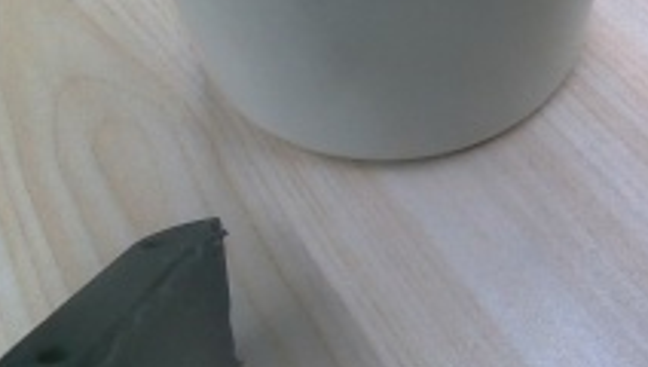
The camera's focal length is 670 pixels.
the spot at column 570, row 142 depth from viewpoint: 11.5cm
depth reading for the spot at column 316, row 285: 10.8cm
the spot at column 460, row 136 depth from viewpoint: 11.2cm
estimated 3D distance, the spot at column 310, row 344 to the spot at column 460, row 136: 4.2cm
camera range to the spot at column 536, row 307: 10.0cm
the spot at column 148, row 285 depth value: 7.5cm
